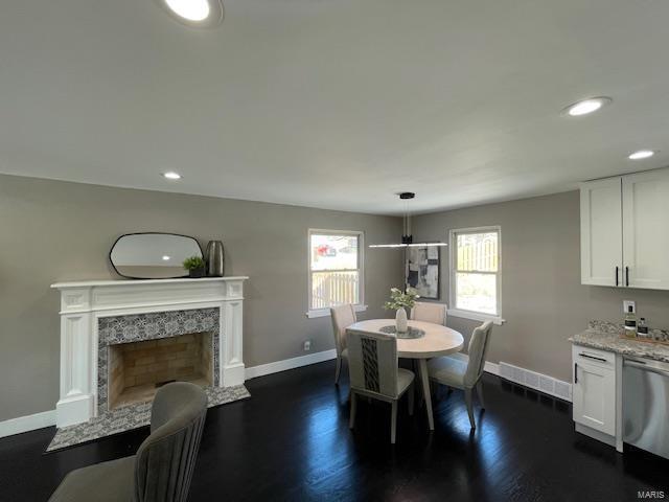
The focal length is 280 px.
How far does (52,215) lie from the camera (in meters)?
2.81

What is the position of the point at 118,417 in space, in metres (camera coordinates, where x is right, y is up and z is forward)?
(-2.18, -1.69, 2.84)

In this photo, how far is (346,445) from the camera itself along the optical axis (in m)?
2.48

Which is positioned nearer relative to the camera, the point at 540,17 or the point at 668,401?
the point at 540,17

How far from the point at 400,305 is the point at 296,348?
69.6 inches

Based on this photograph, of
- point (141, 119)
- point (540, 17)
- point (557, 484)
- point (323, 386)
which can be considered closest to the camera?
point (540, 17)

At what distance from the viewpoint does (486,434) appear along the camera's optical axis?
2.60 metres

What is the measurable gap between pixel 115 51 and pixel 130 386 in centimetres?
376

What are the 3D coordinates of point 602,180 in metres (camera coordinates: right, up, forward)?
(2.63, 0.69, 2.76)

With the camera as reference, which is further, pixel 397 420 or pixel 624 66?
pixel 397 420

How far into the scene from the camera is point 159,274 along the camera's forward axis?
3.27 metres

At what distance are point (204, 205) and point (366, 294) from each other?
116 inches

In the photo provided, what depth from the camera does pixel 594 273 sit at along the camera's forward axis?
112 inches

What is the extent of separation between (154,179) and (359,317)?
3580mm

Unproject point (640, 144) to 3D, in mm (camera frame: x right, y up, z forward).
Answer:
(2096, 727, 1923)

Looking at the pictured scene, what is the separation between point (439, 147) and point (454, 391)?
305 cm

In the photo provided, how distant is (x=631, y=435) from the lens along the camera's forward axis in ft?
7.85

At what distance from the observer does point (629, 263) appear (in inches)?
103

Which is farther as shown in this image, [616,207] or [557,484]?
[616,207]

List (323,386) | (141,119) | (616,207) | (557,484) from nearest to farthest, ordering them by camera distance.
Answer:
(141,119)
(557,484)
(616,207)
(323,386)

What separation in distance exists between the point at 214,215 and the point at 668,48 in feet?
12.5

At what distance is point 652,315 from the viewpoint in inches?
107

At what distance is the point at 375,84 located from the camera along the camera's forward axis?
1226mm
